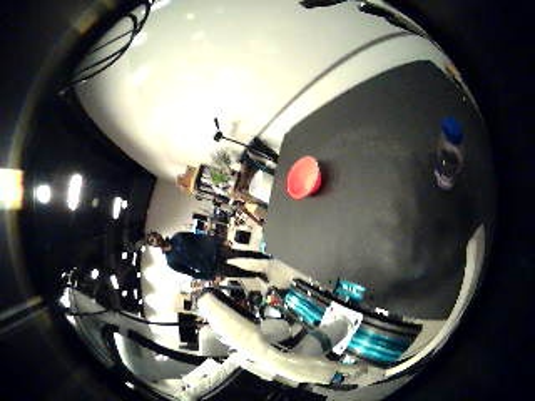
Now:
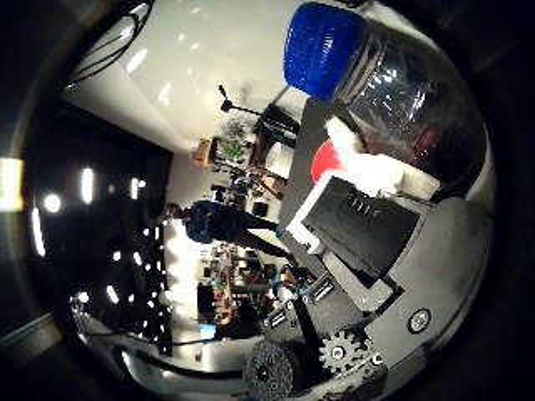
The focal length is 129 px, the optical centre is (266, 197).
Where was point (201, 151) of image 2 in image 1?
[187, 177]
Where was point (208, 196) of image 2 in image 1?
[189, 225]
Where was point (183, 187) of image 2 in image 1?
[164, 214]
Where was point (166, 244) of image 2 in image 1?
[143, 272]
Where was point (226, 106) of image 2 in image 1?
[218, 136]
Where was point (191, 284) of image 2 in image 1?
[170, 316]
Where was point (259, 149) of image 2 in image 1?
[244, 177]
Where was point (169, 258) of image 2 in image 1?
[146, 286]
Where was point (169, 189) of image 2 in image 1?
[150, 215]
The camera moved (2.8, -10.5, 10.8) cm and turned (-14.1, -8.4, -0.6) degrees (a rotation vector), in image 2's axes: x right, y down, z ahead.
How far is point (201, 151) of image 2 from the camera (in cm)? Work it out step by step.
In image 1: (187, 177)
Lens distortion: too large to triangulate
Depth ≈ 213.3 cm
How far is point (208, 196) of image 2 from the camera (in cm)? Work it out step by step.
In image 1: (189, 225)
Lens distortion: too large to triangulate
Depth ≈ 565.3 cm
